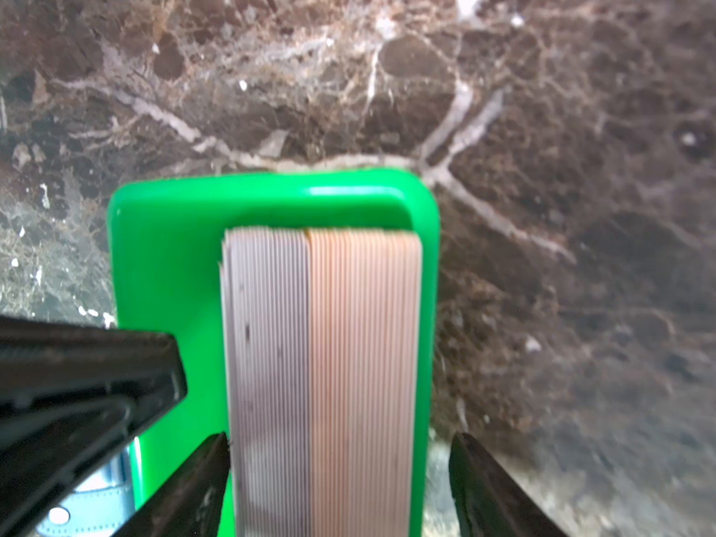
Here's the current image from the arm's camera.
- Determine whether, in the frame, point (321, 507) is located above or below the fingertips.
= below
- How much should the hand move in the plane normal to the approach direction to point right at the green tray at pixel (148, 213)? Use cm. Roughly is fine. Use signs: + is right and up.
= [-6, 6]
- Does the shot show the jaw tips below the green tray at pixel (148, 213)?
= yes
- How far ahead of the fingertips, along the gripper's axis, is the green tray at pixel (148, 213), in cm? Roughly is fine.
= 3
